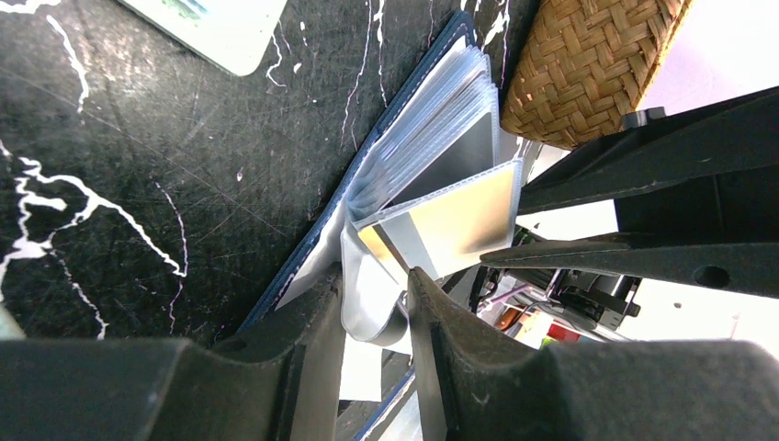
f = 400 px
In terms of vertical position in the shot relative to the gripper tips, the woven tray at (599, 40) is further up.
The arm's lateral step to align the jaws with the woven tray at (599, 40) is 108 mm to the right.
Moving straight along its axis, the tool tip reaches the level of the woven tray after 108 mm.
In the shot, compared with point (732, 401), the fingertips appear higher.
